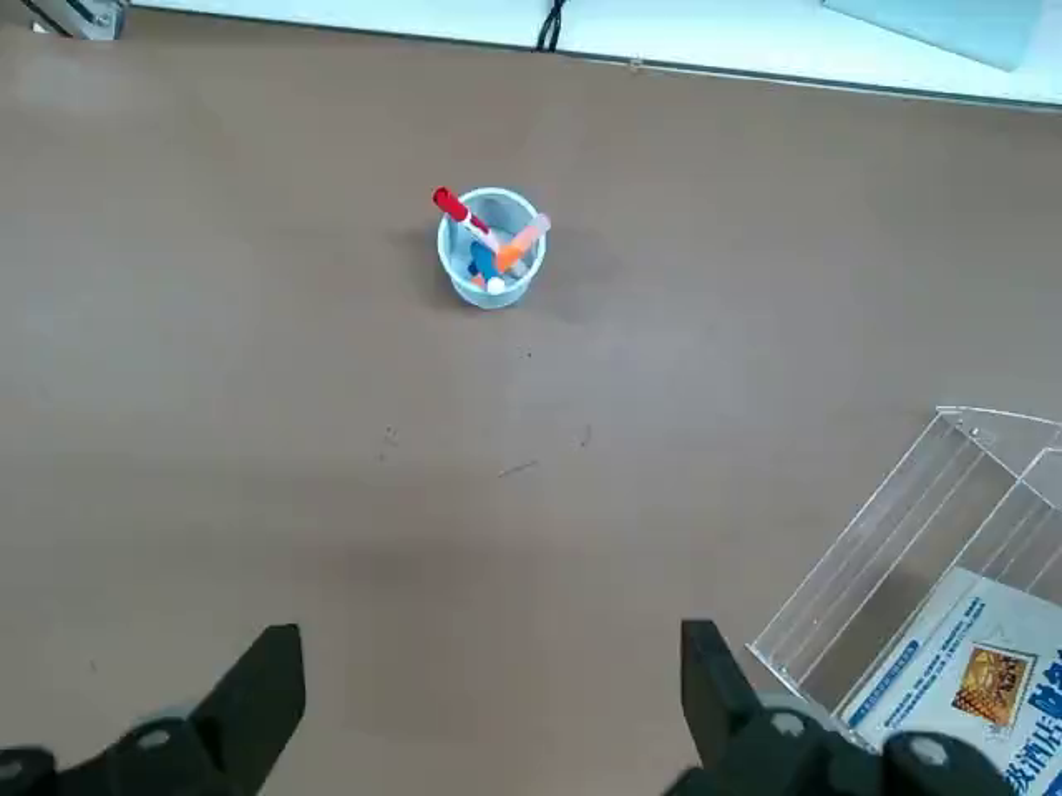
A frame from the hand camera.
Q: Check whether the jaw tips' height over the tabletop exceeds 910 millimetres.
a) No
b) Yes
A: a) No
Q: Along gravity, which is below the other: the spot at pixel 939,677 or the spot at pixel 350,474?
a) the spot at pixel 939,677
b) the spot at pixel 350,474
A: b) the spot at pixel 350,474
